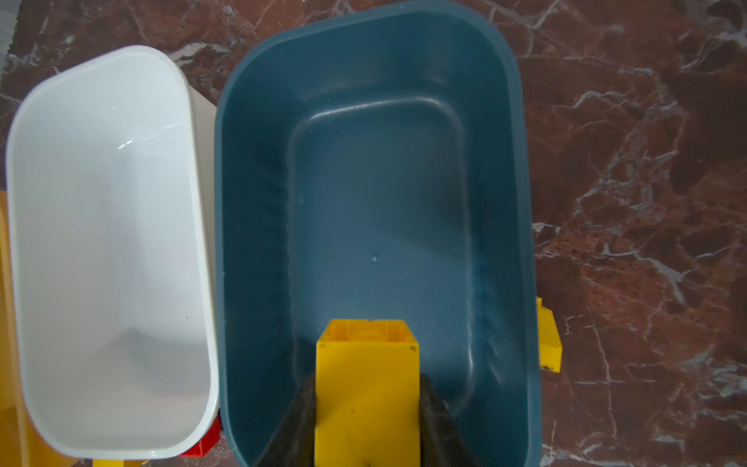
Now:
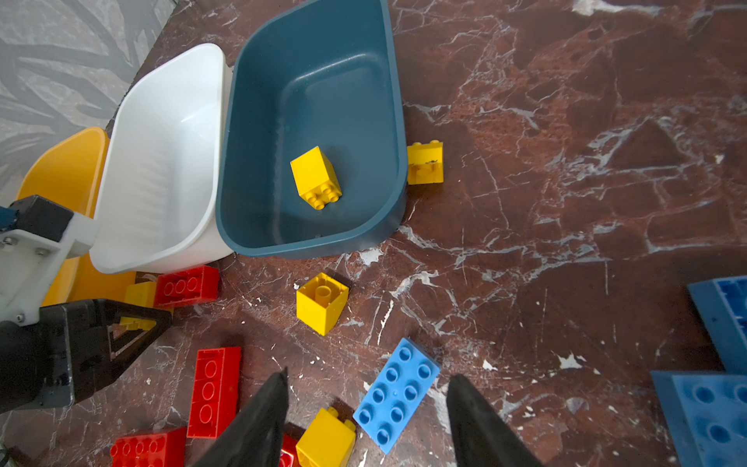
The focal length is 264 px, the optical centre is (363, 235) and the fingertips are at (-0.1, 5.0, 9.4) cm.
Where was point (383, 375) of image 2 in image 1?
out of view
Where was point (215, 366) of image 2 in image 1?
out of view
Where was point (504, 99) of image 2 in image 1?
[643, 241]
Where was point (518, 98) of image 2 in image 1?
[665, 245]
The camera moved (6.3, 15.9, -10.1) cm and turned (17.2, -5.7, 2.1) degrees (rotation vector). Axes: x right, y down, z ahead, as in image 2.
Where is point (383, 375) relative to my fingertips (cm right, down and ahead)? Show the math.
Same point in image 1: out of view, so can't triangulate
Estimated depth ≈ 18.9 cm
Right of the camera ≈ 1.4 cm
Down from the camera ≈ 9.4 cm
From the fingertips = (right, down, depth) - fingertips = (1.4, 9.4, 18.9) - (-0.1, 5.0, 9.4) = (1.5, 4.4, 9.5) cm
If I closed now, would that point be between the fingertips? no
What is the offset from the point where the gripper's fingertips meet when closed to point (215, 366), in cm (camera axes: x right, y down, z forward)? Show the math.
Same point in image 1: out of view, so can't triangulate
Estimated depth ≈ 23.2 cm
Right of the camera ≈ -13.0 cm
Down from the camera ≈ 10.8 cm
From the fingertips = (right, down, depth) - fingertips = (-13.0, 10.8, 23.2) - (-0.1, 5.0, 9.4) = (-12.9, 5.8, 13.8) cm
If I closed now, would that point be between the fingertips? no
